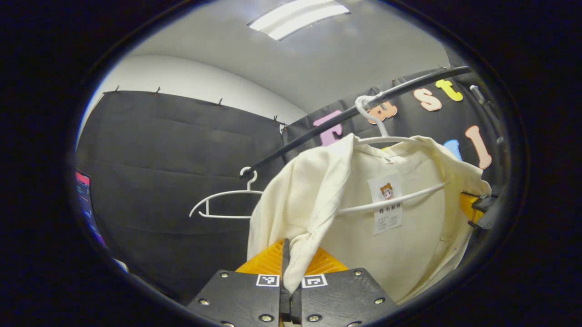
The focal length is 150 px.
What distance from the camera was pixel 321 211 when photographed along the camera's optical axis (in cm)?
12.9

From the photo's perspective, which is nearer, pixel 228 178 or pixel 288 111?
pixel 228 178

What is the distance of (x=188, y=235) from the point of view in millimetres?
600

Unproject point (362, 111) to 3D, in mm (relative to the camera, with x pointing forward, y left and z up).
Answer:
(213, -123, 106)

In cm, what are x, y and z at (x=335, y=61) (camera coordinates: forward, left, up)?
(163.3, -70.1, 182.7)

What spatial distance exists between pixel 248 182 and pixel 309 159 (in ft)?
1.288

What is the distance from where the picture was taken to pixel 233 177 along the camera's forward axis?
0.955 m

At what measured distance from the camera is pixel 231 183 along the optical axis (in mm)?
931

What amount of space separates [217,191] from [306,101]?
2420 mm

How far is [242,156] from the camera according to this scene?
107.8cm

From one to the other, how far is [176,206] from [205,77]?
1.633 meters

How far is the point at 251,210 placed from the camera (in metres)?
0.930

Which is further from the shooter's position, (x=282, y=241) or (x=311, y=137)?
(x=311, y=137)

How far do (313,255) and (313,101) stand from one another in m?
2.880

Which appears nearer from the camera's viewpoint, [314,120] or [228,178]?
[228,178]

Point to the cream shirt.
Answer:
(409,236)

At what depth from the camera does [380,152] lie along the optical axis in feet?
0.698

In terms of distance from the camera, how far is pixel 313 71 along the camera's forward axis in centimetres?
182.8

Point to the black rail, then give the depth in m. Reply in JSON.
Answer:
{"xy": [318, 131], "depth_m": 0.299}
